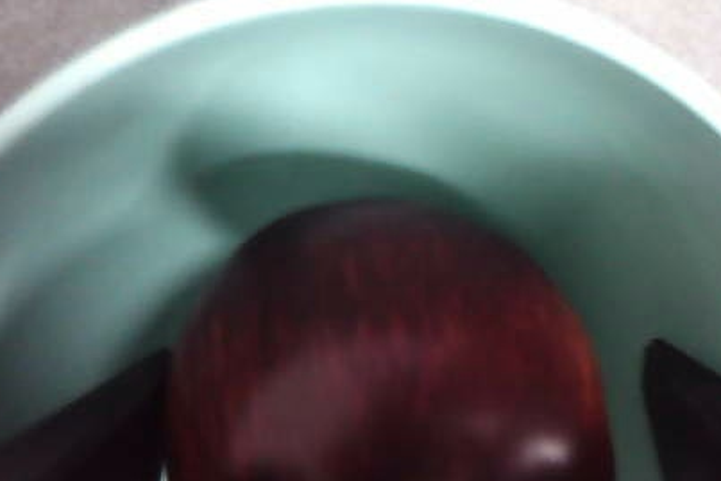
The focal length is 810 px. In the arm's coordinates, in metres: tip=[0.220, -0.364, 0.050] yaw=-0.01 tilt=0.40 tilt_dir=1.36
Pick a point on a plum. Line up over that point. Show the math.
Plum: at (392, 406)
Where the gripper would land: (420, 367)
Error right in the picture ~ -0.006 m
Error up in the picture ~ 0.003 m
Picture right, in the arm's axes = (cos(yaw), sin(yaw)) = (cos(-0.01), sin(-0.01)) = (1.000, -0.010)
Picture up, in the arm's axes = (-sin(yaw), cos(yaw)) = (0.010, 1.000)
Move = error right * picture right + error up * picture up = -0.006 * (1.000, -0.010) + 0.003 * (0.010, 1.000) = (-0.006, 0.003) m
New position = tip + move = (0.220, -0.364) + (-0.006, 0.003) = (0.214, -0.361) m
Length of the move = sqrt((-0.006)**2 + 0.003**2) = 0.007 m
Lined up already (within 0.02 m)? 0.007 < 0.02, so yes
